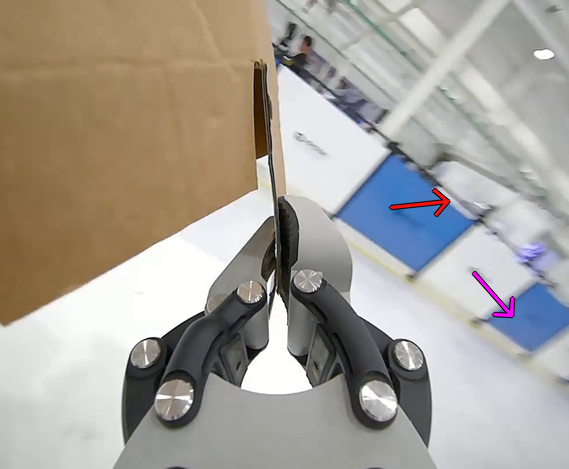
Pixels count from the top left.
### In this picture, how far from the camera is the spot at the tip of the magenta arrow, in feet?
13

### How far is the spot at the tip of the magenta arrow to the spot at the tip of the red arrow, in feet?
8

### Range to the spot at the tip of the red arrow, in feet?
10

